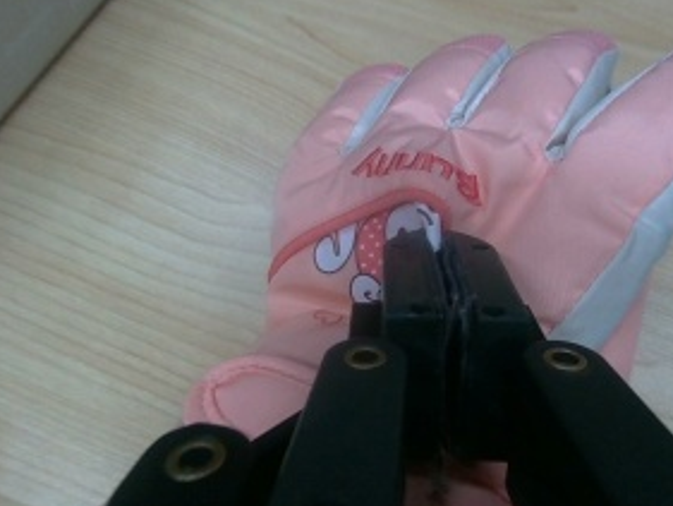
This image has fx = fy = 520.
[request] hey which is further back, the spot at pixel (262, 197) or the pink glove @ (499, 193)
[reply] spot at pixel (262, 197)
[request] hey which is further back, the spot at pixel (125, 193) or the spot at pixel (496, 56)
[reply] spot at pixel (125, 193)
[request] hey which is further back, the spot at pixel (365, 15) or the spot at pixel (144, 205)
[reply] spot at pixel (365, 15)
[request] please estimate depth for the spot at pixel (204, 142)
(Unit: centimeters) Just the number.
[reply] 21.8
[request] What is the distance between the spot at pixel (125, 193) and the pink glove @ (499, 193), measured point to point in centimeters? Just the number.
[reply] 14.7
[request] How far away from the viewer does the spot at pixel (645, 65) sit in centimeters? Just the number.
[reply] 22.0
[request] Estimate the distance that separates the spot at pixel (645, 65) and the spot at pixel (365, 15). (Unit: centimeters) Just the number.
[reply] 12.9
